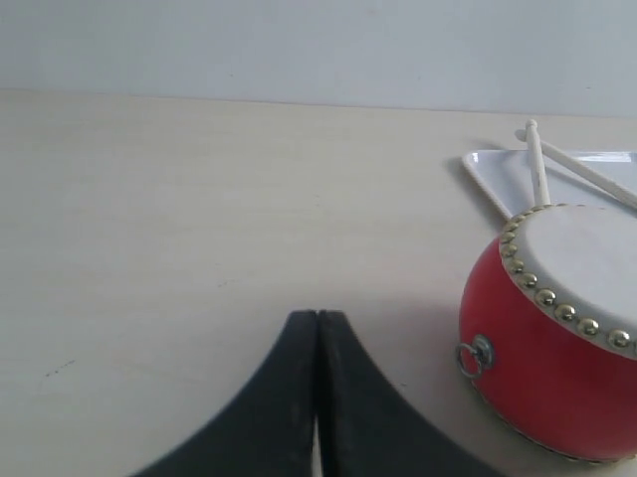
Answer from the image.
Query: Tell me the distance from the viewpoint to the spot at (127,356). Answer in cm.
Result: 31.6 cm
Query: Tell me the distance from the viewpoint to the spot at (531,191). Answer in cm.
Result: 53.0 cm
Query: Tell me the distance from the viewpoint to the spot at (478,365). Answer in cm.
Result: 27.8 cm
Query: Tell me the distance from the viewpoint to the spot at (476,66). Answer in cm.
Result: 66.4 cm
